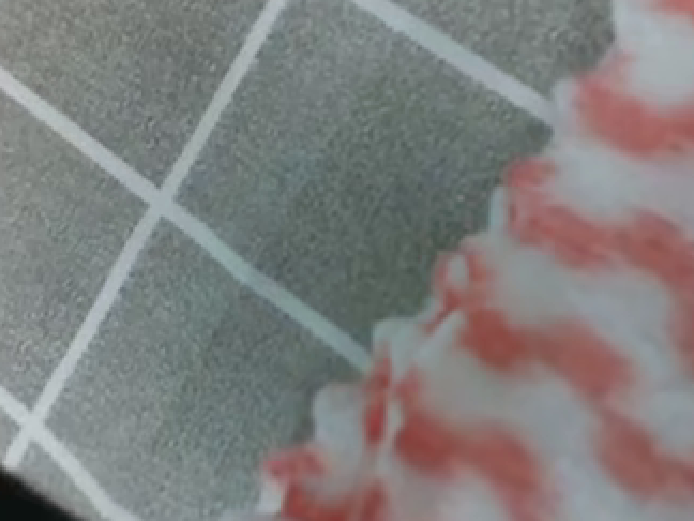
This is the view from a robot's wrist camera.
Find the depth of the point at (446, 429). approximately 13.9 centimeters
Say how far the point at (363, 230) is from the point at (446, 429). approximately 4.1 centimeters
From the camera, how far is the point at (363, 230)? approximately 17.2 centimeters
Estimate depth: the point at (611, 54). approximately 15.8 centimeters
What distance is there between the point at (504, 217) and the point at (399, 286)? approximately 2.4 centimeters
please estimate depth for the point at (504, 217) approximately 14.9 centimeters
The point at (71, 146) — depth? approximately 19.8 centimeters
